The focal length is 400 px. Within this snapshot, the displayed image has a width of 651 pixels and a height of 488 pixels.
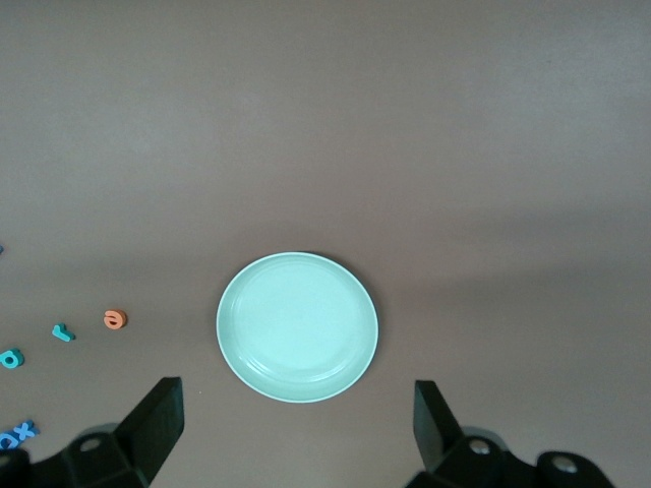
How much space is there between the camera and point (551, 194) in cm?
45.2

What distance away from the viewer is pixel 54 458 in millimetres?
105

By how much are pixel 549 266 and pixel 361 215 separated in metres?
0.235

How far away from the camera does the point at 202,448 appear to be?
0.553 meters

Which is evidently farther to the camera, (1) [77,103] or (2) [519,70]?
(1) [77,103]

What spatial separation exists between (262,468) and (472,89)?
56.2 centimetres

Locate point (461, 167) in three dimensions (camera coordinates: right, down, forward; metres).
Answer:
(0.153, -0.090, 0.451)

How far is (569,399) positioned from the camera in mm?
504

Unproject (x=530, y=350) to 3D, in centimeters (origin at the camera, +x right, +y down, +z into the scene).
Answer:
(25.6, 13.2, 49.4)

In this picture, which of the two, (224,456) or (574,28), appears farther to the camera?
(224,456)

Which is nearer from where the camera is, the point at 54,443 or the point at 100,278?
the point at 100,278

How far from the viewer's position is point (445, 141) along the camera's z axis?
0.446 metres

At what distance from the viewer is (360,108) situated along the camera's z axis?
44.3 centimetres

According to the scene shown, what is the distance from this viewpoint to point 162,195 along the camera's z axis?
477mm

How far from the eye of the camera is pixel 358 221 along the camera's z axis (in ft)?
1.546

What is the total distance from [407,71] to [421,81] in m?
0.019

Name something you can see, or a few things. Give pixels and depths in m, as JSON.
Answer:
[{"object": "green plate", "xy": [298, 326], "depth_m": 0.501}]

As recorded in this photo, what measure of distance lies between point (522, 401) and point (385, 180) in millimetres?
339
